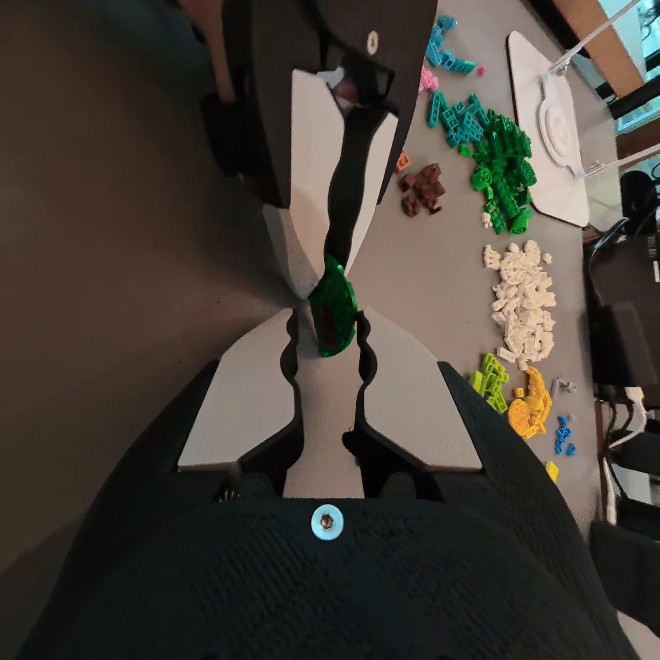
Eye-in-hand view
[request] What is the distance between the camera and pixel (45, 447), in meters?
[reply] It's 0.105 meters away.
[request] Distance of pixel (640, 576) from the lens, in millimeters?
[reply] I'd estimate 266 millimeters.
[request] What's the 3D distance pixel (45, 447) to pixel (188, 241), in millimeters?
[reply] ~101 millimeters
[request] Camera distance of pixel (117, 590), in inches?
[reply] It's 1.7 inches away.
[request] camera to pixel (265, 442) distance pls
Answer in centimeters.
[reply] 6.8 centimeters from the camera.
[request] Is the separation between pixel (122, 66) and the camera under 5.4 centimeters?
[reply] no
